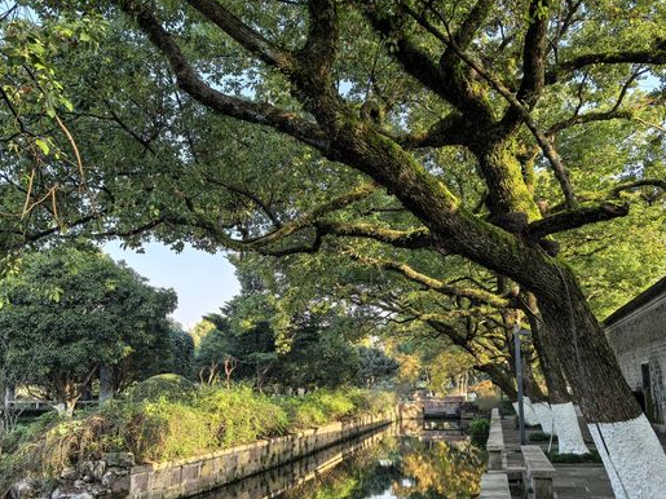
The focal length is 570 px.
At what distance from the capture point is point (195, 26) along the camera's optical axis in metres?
8.35

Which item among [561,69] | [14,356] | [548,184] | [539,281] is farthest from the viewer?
[14,356]

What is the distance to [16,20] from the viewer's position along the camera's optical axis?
10.2 feet

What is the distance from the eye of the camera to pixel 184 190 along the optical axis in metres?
6.84

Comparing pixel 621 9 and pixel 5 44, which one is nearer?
pixel 5 44

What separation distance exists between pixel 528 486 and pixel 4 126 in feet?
27.4

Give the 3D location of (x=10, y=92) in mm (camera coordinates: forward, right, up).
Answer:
(3562, -2039, 994)

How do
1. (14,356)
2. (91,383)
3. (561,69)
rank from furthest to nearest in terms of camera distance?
(91,383)
(14,356)
(561,69)

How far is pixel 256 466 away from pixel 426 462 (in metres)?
6.05

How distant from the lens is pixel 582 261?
47.4ft

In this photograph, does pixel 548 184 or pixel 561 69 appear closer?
pixel 561 69

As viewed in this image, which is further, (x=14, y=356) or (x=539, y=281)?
(x=14, y=356)

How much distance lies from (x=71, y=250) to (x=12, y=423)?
8.90 m

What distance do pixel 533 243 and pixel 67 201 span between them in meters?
5.03

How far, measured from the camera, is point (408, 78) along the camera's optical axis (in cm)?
858

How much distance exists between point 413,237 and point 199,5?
3519 mm

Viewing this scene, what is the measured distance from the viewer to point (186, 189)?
6.85 metres

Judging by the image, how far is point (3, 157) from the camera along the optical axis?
6171 millimetres

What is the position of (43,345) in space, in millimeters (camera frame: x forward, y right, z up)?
(17759, -9296, -3089)

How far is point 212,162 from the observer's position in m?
8.18

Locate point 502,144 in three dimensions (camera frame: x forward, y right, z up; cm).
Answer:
(641, 185, 115)

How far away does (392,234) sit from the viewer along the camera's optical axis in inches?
283

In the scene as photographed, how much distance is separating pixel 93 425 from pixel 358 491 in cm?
651
